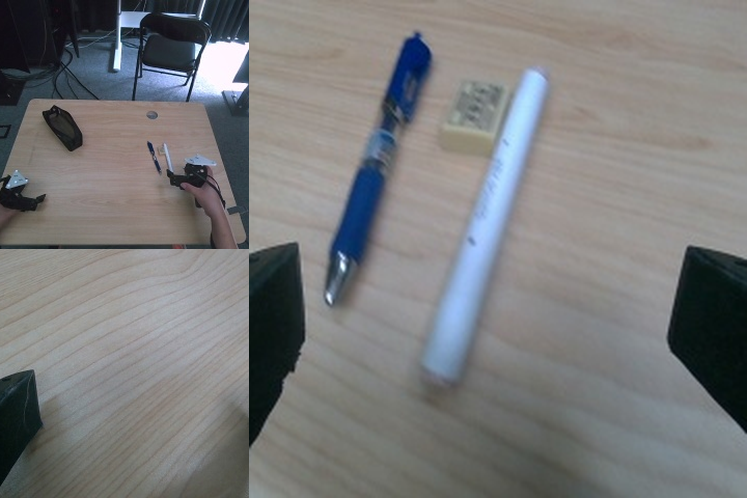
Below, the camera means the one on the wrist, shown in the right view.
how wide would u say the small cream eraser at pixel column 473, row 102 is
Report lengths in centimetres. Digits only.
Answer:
2.1
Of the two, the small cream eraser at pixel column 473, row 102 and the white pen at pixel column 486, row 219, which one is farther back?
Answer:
small cream eraser
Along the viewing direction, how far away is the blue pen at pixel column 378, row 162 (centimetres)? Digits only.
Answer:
17.3
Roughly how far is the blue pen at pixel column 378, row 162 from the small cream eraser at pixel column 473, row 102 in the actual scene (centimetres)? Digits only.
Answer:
4.8
